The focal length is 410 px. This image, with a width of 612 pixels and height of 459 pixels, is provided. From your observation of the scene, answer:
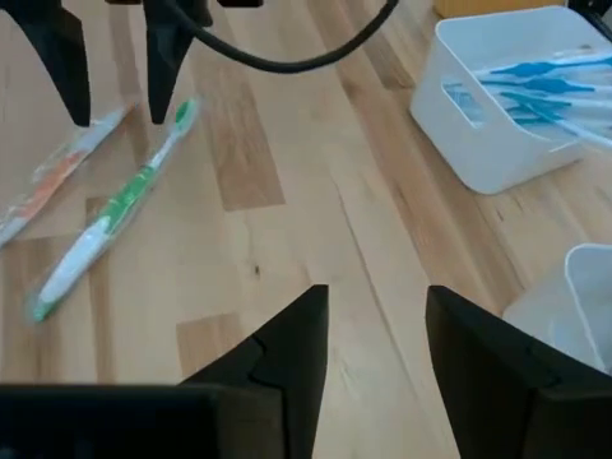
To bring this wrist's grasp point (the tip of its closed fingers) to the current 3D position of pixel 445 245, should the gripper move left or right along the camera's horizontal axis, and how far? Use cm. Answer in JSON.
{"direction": "right", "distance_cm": 9.2}

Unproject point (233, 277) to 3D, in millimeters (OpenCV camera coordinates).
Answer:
(-47, 32, 278)

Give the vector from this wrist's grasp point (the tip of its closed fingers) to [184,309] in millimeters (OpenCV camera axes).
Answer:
(-94, 30, 154)

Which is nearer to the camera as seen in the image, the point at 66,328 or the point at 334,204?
the point at 66,328

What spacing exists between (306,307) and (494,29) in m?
0.387

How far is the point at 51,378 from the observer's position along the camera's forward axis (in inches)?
9.09

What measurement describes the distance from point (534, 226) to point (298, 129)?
0.735 ft

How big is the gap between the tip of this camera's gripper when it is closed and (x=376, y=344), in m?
0.175

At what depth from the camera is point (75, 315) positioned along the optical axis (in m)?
0.249

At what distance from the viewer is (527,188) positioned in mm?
373

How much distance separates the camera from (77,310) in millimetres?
251

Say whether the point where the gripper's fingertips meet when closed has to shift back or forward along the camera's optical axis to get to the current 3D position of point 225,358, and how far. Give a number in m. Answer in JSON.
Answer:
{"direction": "back", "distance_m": 0.040}

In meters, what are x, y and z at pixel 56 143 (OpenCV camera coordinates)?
(-0.176, -0.061, 0.308)

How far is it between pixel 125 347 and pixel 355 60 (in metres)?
0.335

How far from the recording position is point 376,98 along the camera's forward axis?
0.397m

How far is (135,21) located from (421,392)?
0.394 m

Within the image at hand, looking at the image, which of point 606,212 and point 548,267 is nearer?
point 548,267

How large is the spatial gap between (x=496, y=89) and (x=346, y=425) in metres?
0.310

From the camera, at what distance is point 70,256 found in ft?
0.867

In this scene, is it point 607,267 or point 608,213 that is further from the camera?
point 608,213

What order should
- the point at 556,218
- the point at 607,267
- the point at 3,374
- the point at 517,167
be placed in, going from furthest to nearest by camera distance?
the point at 556,218
the point at 517,167
the point at 607,267
the point at 3,374

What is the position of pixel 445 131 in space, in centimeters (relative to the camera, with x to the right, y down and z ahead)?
(12.3, -8.6, 35.5)

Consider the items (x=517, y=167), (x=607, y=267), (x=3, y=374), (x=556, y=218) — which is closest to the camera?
(x=3, y=374)

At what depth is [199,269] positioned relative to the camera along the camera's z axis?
0.910ft

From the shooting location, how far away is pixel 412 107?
1.270ft

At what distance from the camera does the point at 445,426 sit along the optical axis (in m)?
0.251

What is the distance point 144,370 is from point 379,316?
14.8 centimetres
